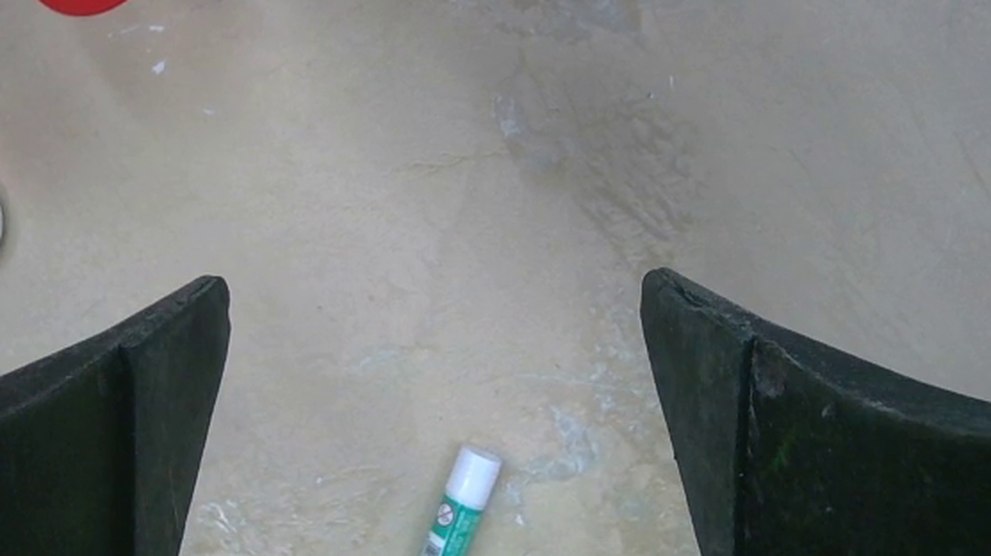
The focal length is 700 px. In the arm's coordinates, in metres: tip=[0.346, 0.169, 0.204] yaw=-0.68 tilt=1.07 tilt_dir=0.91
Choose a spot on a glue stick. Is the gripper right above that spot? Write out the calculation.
Glue stick: pixel (475, 474)
Spot straight below the gripper: (451, 309)
Offset right in the image: about 0.011 m
Offset up in the image: about -0.074 m
Image right, in the arm's axes = (cos(yaw), sin(yaw)) = (cos(-0.68), sin(-0.68)) = (0.778, -0.629)
Image up, in the arm's axes = (-sin(yaw), cos(yaw)) = (0.629, 0.778)
Move = offset right * image right + offset up * image up = 0.011 * (0.778, -0.629) + (-0.074) * (0.629, 0.778) = (-0.038, -0.064) m
Target = tip + move = (0.346, 0.169) + (-0.038, -0.064) = (0.308, 0.105) m
Length of the move = sqrt((-0.038)^2 + (-0.064)^2) = 0.074 m
Lined up (within 0.02 m)? 0.074 >= 0.02, so no
